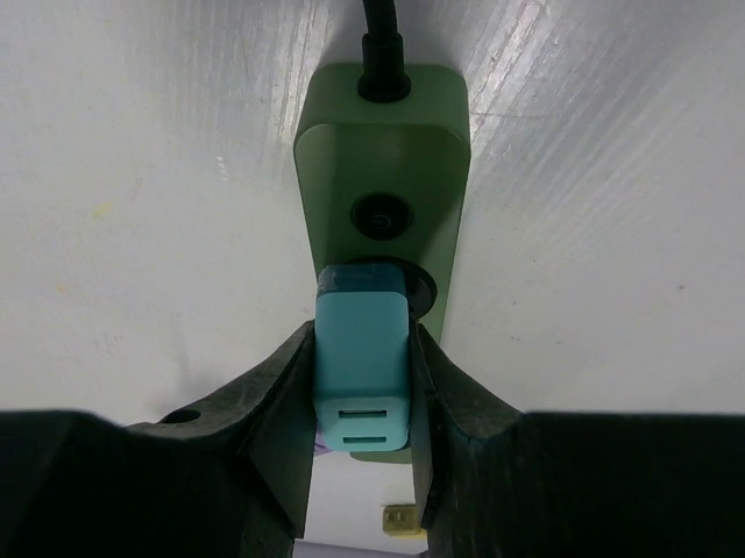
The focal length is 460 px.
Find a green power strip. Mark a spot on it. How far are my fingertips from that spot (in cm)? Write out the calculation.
Where the fingertips would meet: at (364, 333), depth ≈ 14.9 cm
Green power strip: at (381, 165), depth ≈ 11.7 cm
Forward = object depth - fingertip depth = 11.7 - 14.9 = -3.2 cm
Right of the fingertips ≈ 0.5 cm
Down from the fingertips ≈ -4.7 cm
Straight-line distance = sqrt(forward^2 + right^2 + down^2) = sqrt((-3.2)^2 + 0.5^2 + (-4.7)^2) = 5.7 cm
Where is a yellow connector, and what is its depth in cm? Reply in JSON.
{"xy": [399, 517], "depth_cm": 2.9}
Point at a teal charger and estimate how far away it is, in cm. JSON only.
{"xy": [370, 359], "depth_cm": 10.8}
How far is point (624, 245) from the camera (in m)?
0.173
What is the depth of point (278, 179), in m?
0.159
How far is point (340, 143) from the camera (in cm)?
11.3
